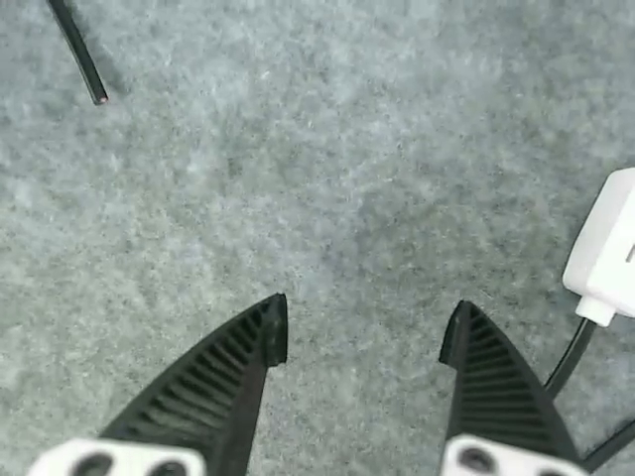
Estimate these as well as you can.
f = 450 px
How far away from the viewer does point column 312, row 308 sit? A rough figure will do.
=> 7 inches.
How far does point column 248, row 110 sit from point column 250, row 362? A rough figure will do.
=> 4 inches.
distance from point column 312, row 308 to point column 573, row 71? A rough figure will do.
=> 5 inches.
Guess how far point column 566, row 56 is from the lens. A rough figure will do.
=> 7 inches.
